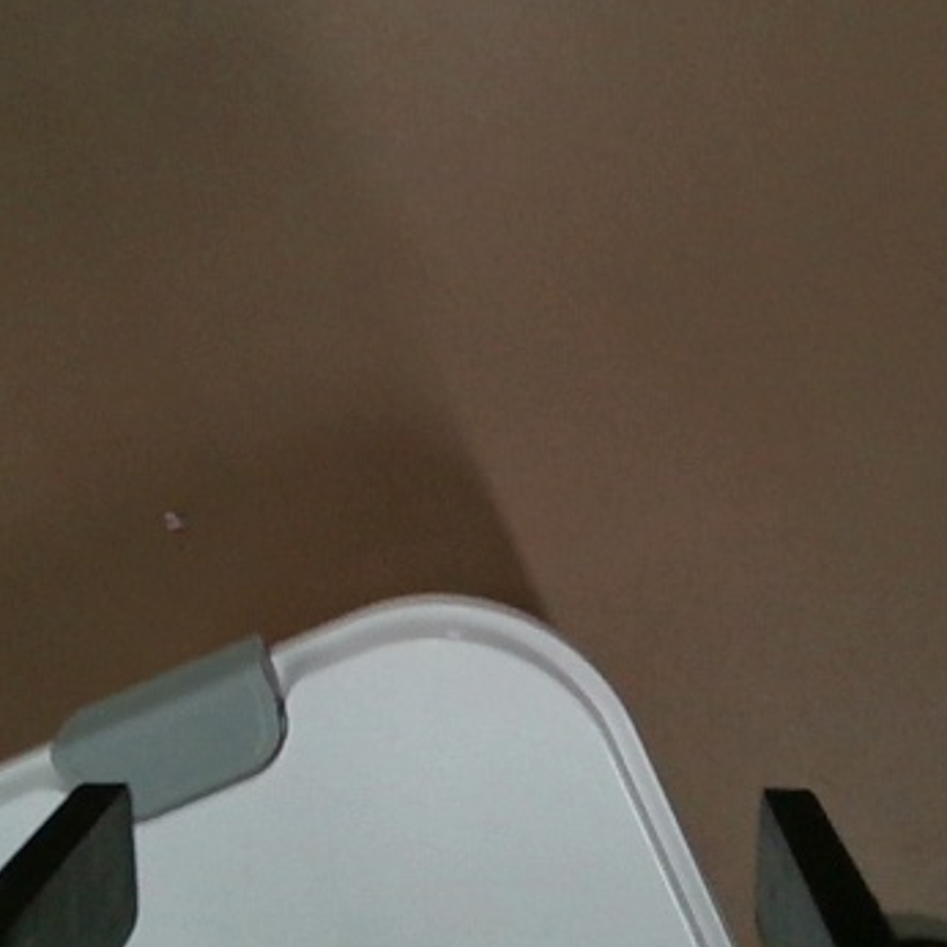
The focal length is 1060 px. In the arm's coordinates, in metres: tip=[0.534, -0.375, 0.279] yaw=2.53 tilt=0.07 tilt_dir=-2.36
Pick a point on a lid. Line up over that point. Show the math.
Lid: pixel (444, 896)
Where the gripper would land: (470, 661)
Error right in the picture ~ -0.009 m
Error up in the picture ~ -0.066 m
Picture right, in the arm's axes = (cos(yaw), sin(yaw)) = (cos(2.53), sin(2.53)) = (-0.819, 0.574)
Picture up, in the arm's axes = (-sin(yaw), cos(yaw)) = (-0.574, -0.819)
Move = error right * picture right + error up * picture up = -0.009 * (-0.819, 0.574) + (-0.066) * (-0.574, -0.819) = (0.045, 0.049) m
New position = tip + move = (0.534, -0.375) + (0.045, 0.049) = (0.579, -0.326) m
Length of the move = sqrt(0.045**2 + 0.049**2) = 0.067 m
Already lined up (within 0.02 m)? 0.067 >= 0.02, so no
